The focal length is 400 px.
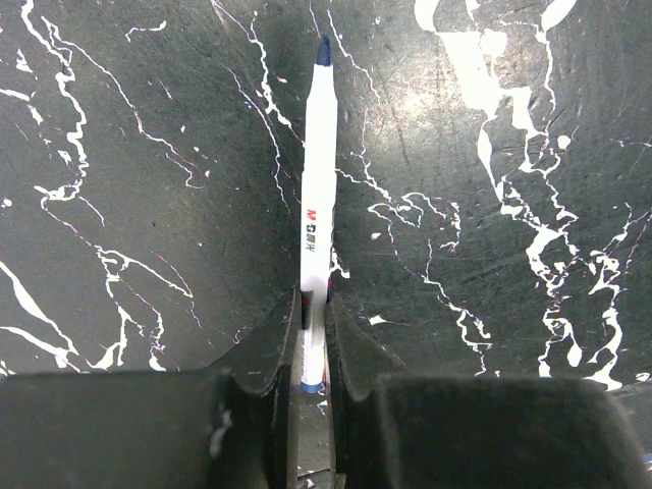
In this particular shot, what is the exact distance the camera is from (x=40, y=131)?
13.1cm

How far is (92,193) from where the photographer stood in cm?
14.3

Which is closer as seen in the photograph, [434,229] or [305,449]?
[434,229]

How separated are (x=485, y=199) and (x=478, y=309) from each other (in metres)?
0.053

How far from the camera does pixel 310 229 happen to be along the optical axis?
0.396 ft

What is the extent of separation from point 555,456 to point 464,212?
0.128m

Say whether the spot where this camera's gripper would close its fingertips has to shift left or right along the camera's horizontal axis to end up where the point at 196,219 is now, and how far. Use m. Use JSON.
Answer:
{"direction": "left", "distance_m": 0.044}

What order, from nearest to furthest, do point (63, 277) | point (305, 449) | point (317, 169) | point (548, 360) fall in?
point (317, 169) < point (63, 277) < point (548, 360) < point (305, 449)

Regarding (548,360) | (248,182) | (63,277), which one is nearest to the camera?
(248,182)

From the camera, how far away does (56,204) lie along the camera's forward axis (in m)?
0.145

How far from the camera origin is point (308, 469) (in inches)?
9.32

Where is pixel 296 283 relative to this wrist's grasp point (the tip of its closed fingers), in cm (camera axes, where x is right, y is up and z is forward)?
(-0.7, 0.5, 0.4)

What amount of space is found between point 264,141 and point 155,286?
7.8 cm

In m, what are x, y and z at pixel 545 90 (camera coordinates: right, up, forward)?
(0.073, 0.050, 0.127)

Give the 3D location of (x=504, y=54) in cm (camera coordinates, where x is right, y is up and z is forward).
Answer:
(5.7, 5.9, 12.1)

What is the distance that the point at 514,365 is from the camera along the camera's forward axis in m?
0.192

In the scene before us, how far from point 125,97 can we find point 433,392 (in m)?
0.132

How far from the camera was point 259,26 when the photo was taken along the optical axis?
0.383 ft

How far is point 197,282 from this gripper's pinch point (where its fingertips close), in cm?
5.1

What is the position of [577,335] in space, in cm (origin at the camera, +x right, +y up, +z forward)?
(11.9, -4.1, 18.3)

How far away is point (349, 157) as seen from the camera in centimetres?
13.8

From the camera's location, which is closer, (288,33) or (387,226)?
(288,33)

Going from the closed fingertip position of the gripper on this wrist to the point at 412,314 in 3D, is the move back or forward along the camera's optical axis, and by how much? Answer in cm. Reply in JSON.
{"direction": "forward", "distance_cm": 2.5}

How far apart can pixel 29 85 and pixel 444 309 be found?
0.172 meters

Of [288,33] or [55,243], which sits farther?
[55,243]

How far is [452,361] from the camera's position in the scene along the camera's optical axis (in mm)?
190

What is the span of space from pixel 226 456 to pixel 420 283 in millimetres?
130
